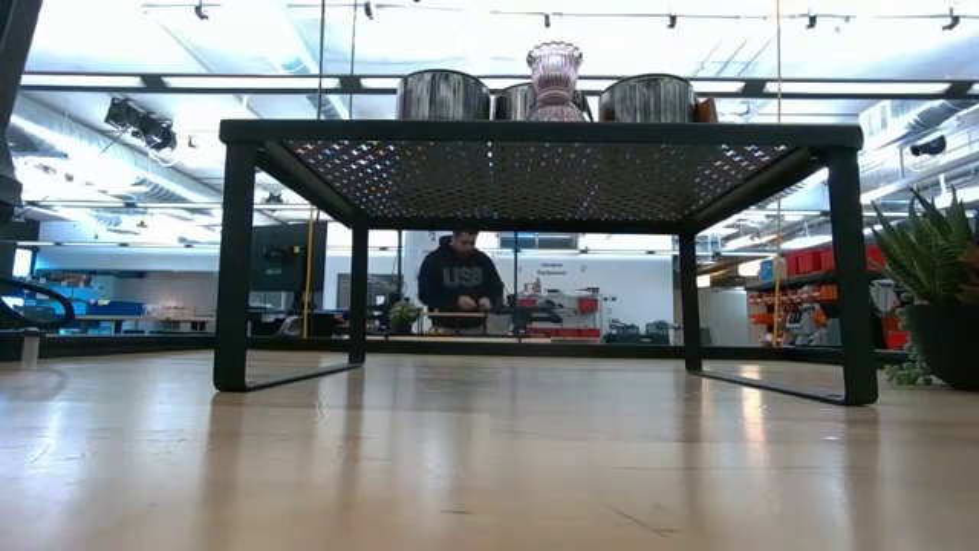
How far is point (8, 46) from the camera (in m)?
0.400
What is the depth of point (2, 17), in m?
0.394
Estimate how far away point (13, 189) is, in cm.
41.8
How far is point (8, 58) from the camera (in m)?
0.403
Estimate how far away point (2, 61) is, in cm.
39.7
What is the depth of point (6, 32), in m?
0.396
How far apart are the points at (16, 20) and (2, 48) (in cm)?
2.8
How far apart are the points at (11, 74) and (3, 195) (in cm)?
10.0
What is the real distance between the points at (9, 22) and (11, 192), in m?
0.134
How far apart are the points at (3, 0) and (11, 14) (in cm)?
1.1
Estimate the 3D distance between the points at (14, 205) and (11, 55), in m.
0.121
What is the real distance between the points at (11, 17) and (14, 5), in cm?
1.1
